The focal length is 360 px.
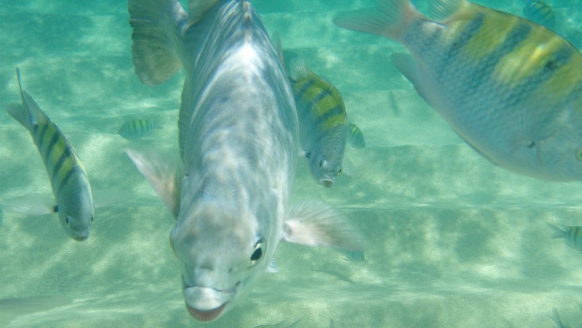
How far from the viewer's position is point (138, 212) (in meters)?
5.36

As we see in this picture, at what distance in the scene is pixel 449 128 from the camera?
1108cm

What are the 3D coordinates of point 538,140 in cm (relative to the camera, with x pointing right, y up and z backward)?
(114, 11, -166)

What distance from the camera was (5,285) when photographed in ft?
14.7

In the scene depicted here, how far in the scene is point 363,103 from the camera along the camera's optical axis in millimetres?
10914

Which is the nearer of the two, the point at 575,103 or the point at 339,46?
the point at 575,103

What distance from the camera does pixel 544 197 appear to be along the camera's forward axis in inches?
307

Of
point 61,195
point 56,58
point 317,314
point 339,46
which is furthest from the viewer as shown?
point 339,46

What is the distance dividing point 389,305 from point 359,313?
1.14ft

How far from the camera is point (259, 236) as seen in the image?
1.29 meters

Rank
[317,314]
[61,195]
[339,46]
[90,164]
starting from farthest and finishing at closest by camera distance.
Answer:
[339,46], [90,164], [317,314], [61,195]

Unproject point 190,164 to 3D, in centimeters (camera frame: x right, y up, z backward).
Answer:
(-41, 0, -147)

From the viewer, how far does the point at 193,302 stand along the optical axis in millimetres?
1151

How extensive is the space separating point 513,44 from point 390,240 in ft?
13.9

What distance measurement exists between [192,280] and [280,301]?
2.90 meters

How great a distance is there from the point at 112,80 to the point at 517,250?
12.3 m

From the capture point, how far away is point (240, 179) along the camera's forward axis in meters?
1.33

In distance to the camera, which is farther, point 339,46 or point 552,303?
point 339,46

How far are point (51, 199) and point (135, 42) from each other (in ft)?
4.80

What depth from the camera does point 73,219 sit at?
2486 millimetres

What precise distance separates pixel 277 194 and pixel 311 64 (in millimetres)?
12528

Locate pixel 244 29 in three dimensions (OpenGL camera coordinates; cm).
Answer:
(-24, 70, -189)

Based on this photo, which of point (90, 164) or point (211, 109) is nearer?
point (211, 109)
